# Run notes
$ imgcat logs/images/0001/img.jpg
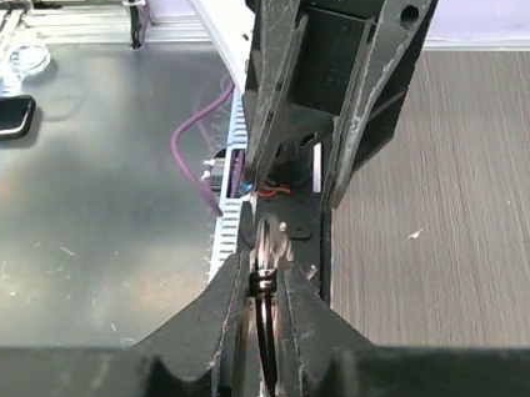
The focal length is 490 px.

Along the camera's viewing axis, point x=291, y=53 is 19.7 cm out.
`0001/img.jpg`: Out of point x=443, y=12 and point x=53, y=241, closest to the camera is point x=53, y=241.
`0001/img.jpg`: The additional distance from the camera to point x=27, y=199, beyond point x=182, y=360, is 57.5 cm.
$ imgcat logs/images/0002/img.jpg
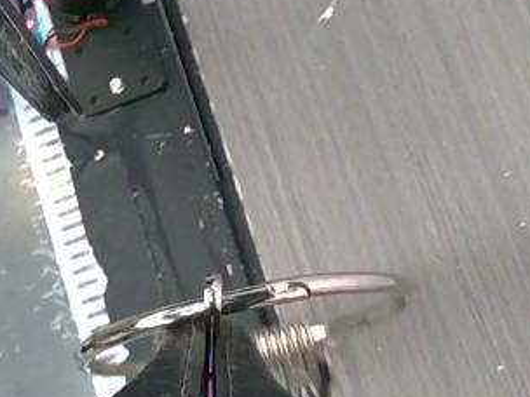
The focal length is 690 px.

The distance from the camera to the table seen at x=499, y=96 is 47.4 cm.
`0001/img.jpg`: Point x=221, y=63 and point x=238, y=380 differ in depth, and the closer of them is point x=238, y=380.
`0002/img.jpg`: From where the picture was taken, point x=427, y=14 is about 49.0 cm away.
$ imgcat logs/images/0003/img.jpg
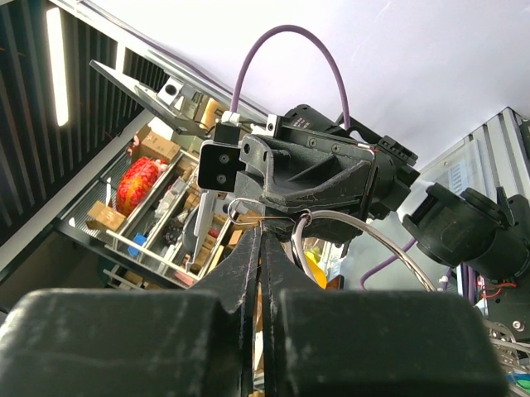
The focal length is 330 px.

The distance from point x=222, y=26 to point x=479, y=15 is 43.1 cm.
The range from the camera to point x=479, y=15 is 49.0 cm.
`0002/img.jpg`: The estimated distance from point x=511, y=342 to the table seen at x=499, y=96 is 16.4 cm.
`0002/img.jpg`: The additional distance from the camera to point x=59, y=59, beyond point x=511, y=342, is 6.7 cm.
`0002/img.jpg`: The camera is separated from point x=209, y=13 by 50.9 cm.
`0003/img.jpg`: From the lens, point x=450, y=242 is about 35.1 cm away.
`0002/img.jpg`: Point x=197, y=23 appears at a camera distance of 50.9 cm.
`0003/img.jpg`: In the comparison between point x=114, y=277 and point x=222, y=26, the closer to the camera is point x=222, y=26.
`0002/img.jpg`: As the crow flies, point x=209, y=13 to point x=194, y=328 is 41.0 cm.
